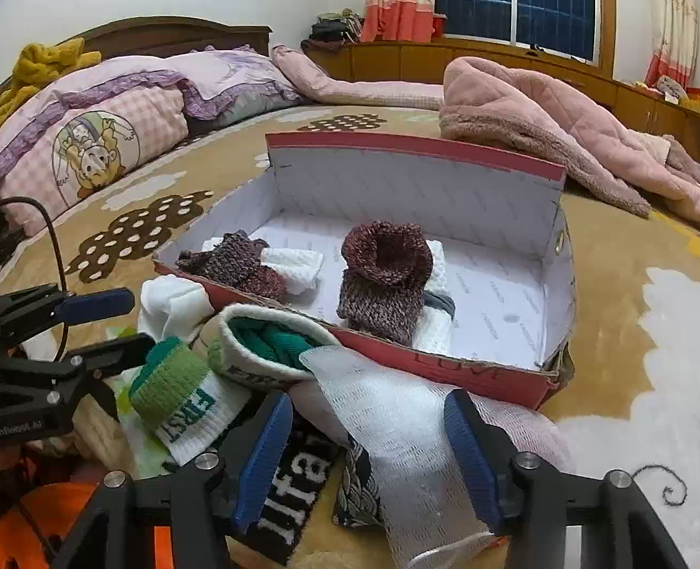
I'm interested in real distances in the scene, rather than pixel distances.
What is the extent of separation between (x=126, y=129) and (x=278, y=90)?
62.7cm

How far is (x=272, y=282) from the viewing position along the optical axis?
213 millimetres

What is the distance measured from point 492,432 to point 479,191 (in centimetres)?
20.6

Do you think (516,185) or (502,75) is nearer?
(516,185)

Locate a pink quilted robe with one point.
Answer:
(558, 120)

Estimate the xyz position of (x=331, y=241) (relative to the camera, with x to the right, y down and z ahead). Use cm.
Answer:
(-1.7, -3.8, 29.6)

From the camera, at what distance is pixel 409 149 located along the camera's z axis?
0.821ft

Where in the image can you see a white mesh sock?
[413,450]

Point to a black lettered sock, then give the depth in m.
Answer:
[294,493], 0.131 m

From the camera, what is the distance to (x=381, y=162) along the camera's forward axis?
27.0 centimetres

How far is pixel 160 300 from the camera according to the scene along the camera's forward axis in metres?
0.163

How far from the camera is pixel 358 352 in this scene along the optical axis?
0.149 meters

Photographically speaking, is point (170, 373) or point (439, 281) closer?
point (170, 373)

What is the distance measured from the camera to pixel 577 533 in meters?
0.094

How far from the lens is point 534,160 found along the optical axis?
0.201m

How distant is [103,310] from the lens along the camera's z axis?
0.581ft

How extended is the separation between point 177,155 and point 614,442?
3.295 ft

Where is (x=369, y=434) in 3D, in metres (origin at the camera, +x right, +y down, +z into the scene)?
(0.006, 0.051, 0.105)

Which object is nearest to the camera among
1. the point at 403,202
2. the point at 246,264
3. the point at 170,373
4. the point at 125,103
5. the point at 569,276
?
the point at 170,373

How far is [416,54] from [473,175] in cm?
226.7

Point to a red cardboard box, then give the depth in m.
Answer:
(477, 367), 0.128 m
